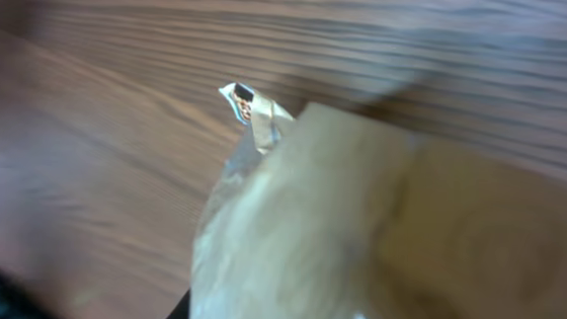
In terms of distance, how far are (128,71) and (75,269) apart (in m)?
0.282

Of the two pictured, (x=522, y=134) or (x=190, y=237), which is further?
(x=190, y=237)

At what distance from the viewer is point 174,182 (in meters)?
0.309

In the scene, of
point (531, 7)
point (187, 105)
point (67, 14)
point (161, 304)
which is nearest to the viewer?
point (531, 7)

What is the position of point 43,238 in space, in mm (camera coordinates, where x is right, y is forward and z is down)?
(-322, 435, 106)

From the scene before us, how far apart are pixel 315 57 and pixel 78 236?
362 millimetres

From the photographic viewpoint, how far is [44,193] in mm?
409

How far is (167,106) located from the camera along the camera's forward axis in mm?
291

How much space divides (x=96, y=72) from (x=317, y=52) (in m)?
0.227

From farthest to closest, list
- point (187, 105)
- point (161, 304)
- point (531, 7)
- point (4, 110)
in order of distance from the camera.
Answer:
point (4, 110)
point (161, 304)
point (187, 105)
point (531, 7)

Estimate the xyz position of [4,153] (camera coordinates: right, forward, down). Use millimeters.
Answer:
(-367, 425, -8)

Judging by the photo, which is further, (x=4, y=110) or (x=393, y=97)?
(x=4, y=110)

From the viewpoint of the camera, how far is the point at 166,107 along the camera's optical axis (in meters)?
0.292

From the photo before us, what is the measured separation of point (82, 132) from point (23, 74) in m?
0.107

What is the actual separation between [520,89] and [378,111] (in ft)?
0.260

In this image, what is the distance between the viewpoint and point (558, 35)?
6.73 inches

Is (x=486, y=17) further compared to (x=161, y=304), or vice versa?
(x=161, y=304)

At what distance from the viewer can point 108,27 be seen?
299mm

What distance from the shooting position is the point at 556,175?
18.6 centimetres

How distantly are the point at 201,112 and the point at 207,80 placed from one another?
2.8 cm

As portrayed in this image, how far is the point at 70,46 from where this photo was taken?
325mm

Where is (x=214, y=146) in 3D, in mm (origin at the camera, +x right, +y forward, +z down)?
(-59, 280, -11)

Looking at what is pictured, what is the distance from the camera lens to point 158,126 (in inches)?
11.83
